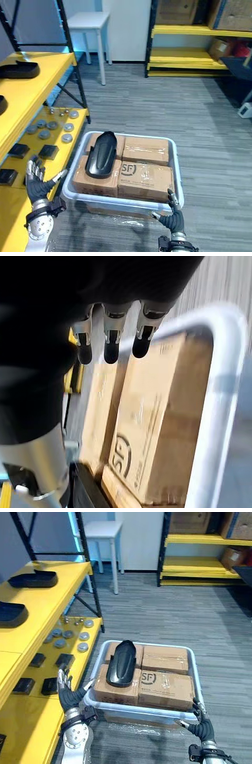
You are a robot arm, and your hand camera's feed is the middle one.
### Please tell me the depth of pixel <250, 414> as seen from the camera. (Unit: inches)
11in

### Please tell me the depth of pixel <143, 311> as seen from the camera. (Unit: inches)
4in

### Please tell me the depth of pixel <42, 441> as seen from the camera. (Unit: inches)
3in

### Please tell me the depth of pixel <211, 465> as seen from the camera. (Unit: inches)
9in

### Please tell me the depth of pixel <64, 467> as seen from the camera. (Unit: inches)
4in

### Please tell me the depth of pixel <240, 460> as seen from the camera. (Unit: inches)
10in

